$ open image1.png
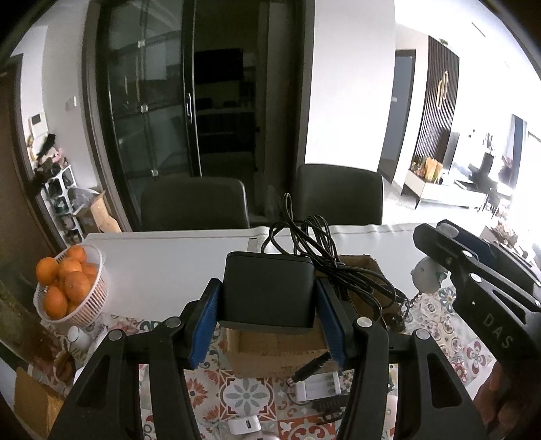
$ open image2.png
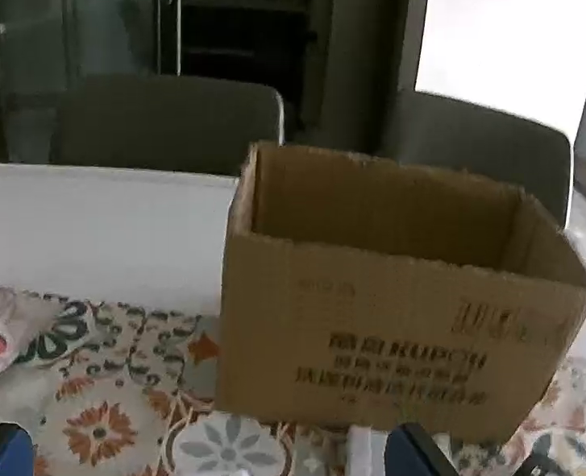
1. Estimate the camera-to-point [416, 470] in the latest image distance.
0.09 m
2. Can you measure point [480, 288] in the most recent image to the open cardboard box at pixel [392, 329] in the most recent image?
0.06 m
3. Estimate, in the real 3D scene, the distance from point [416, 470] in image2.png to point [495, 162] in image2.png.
0.85 m
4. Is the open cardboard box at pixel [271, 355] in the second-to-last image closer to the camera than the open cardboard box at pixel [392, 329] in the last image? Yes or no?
yes
